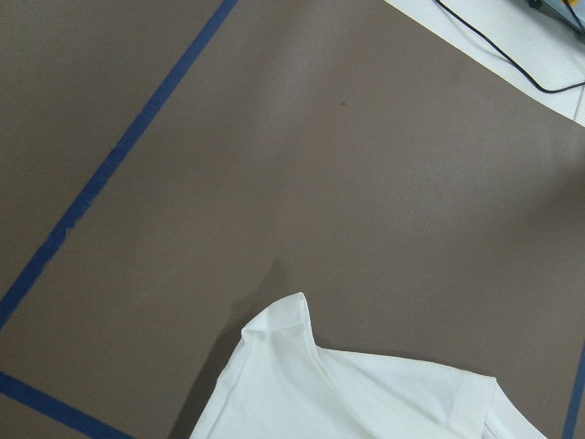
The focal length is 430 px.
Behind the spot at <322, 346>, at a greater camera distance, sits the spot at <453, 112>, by 7.8 cm.
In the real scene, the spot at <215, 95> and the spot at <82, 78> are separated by 9.2 cm, point to point.
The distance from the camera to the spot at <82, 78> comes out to 29.6 cm.
